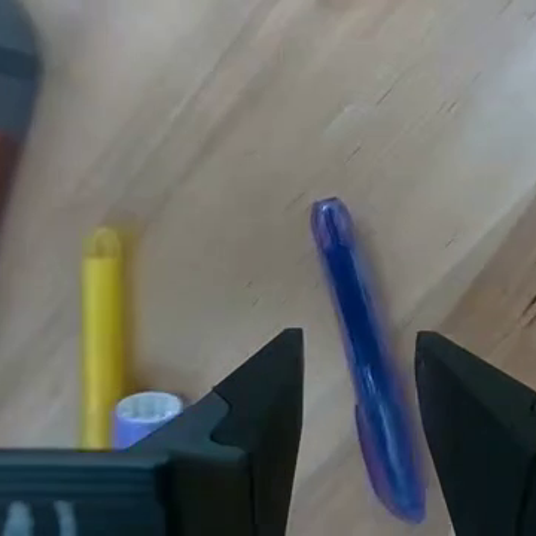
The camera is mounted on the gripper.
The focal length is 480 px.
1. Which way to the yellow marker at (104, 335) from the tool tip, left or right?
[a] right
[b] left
[b] left
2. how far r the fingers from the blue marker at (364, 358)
0.6 in
